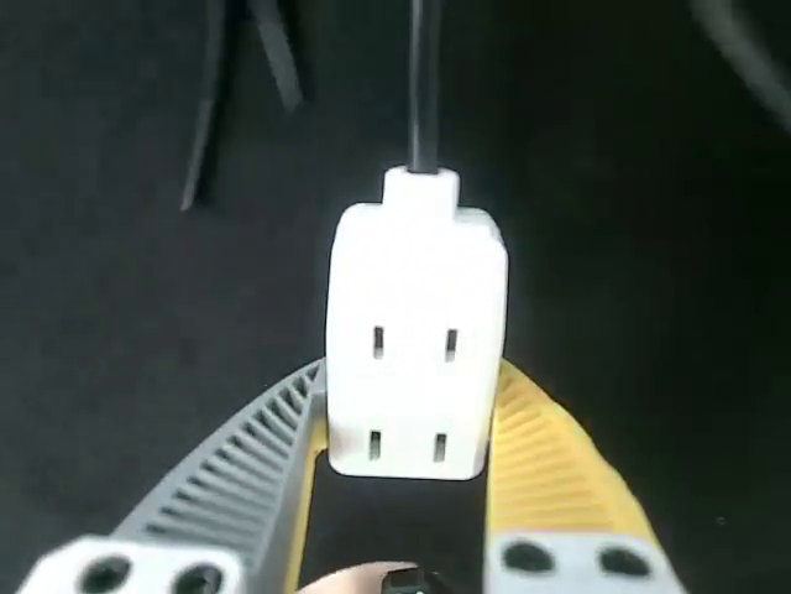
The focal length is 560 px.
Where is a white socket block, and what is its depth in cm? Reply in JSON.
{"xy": [418, 266], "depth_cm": 9.2}
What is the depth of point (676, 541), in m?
0.186
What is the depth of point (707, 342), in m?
0.152
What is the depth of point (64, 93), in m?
0.125
